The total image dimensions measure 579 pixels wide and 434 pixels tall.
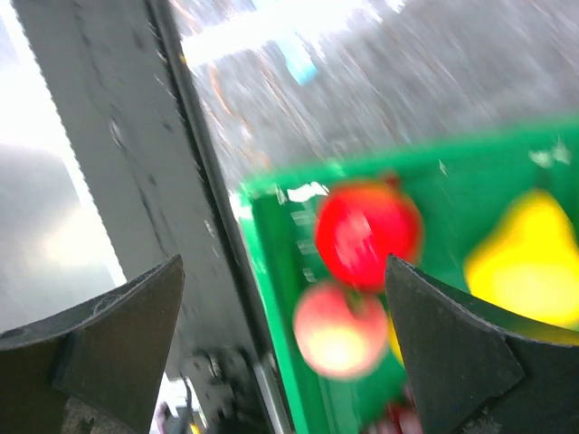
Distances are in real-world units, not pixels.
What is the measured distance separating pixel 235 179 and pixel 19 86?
0.214m

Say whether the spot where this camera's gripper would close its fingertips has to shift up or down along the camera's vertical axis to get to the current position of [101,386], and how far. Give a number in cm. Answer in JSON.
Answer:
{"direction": "down", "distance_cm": 2.0}

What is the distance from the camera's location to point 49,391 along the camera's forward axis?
0.066 metres

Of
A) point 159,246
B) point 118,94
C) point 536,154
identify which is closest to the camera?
point 536,154

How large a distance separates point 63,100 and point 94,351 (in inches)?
12.10

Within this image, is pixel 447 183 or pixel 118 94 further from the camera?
pixel 118 94

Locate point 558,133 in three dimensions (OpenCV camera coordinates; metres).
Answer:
(0.154, -0.048, 0.199)

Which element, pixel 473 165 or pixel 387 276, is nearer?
pixel 387 276

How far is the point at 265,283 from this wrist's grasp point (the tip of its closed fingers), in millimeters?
117

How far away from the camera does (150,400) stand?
0.114m

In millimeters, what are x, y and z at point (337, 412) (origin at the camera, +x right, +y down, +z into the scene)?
(52, 201, 362)

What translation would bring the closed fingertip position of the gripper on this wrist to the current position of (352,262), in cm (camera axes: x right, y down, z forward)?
(4.5, 0.9, 8.9)

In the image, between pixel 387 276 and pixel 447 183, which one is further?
pixel 447 183

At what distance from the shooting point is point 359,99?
0.886ft

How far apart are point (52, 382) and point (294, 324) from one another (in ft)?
0.751

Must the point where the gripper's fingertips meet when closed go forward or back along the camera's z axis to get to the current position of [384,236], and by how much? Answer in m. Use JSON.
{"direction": "forward", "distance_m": 0.079}

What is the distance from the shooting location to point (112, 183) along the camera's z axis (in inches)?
12.86

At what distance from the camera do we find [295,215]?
0.305 m

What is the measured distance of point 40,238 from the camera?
0.362m

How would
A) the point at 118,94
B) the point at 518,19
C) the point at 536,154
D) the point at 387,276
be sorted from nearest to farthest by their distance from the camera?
the point at 387,276 → the point at 518,19 → the point at 536,154 → the point at 118,94

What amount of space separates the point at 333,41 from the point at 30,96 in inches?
10.72

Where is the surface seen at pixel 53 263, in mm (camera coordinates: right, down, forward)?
(-247, 48, 370)

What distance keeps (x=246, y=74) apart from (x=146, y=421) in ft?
0.807

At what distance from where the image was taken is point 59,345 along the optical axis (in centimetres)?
6.9

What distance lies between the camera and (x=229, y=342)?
0.361m

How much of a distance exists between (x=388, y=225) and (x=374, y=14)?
0.153m

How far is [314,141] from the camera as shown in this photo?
0.937 ft
